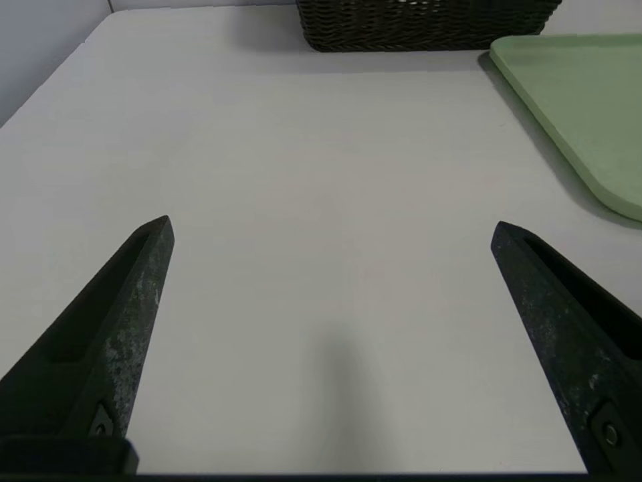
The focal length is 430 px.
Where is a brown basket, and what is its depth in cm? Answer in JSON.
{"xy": [348, 25], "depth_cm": 41.1}
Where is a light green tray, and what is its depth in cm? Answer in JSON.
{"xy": [621, 92], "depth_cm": 35.5}
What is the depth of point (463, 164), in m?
0.294
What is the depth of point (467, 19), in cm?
40.4
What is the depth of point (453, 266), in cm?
22.8
